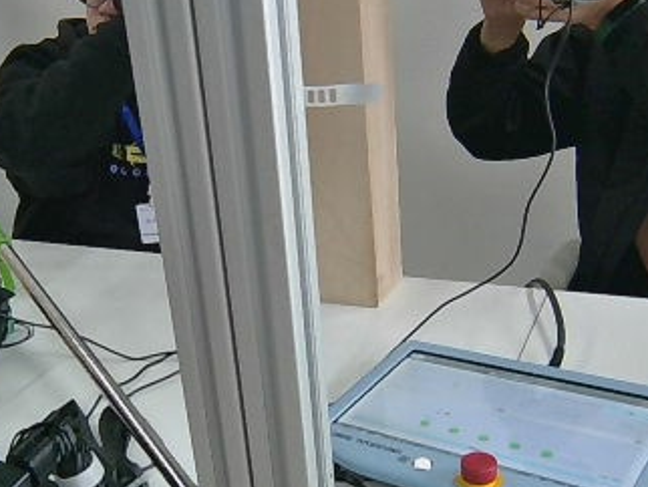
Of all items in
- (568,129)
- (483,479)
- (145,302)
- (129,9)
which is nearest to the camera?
(129,9)

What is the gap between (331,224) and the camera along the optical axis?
3.628ft

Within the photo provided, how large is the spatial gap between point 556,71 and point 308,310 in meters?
1.068

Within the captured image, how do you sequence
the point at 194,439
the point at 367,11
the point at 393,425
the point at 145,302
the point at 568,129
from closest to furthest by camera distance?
the point at 194,439
the point at 393,425
the point at 367,11
the point at 145,302
the point at 568,129

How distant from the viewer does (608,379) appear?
0.876 meters

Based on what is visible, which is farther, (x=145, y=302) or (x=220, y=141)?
(x=145, y=302)

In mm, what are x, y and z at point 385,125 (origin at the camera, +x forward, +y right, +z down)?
(1096, 70, -136)

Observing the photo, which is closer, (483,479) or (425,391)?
(483,479)

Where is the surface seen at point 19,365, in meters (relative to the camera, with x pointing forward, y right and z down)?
(1.055, -0.354, 0.141)

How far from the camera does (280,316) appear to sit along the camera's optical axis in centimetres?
39.1

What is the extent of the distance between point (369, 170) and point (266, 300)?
68.1cm

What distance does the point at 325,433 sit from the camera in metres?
0.434

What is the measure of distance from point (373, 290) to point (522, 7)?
14.99 inches

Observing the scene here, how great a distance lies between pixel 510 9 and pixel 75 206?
0.723 metres

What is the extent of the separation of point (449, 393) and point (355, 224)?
0.281 meters

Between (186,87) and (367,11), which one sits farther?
(367,11)

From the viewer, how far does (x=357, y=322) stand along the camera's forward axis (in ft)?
3.576

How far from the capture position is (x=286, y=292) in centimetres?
38.6

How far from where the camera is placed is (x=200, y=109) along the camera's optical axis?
368 mm

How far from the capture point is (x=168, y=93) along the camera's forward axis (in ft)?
1.217

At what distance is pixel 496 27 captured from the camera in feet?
4.089

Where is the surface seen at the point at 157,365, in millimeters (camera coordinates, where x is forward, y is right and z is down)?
(1031, -187, 137)

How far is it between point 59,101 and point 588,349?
857 millimetres
